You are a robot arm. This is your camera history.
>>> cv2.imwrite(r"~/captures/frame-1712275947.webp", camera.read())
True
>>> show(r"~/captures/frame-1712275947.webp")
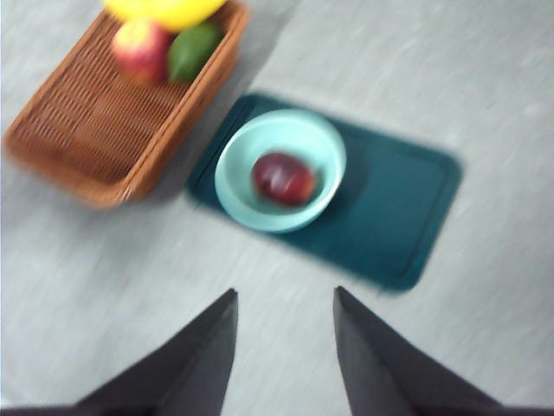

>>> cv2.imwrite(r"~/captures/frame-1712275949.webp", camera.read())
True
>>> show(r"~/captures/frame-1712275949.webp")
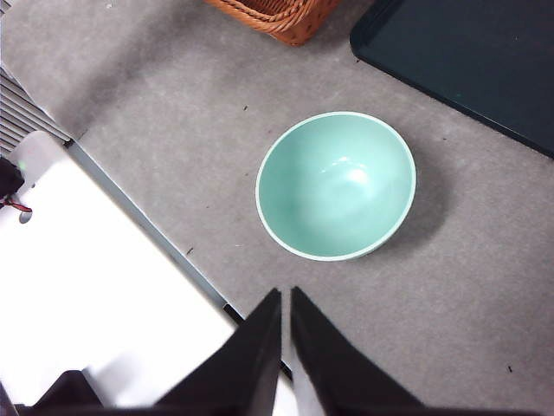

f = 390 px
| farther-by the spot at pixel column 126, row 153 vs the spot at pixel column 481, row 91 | 107 millimeters |
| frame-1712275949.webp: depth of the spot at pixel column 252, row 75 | 419 millimeters |
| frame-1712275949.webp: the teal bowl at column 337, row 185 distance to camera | 339 millimeters |
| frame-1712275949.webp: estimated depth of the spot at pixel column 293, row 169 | 328 millimeters |
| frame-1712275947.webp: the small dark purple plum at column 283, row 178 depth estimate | 369 millimeters |
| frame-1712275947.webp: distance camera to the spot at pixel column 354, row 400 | 100 millimeters |
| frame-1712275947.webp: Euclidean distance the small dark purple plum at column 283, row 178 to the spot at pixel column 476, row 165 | 197 millimeters |
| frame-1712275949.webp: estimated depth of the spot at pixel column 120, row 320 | 368 millimeters |
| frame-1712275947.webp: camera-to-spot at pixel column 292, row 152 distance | 414 millimeters |
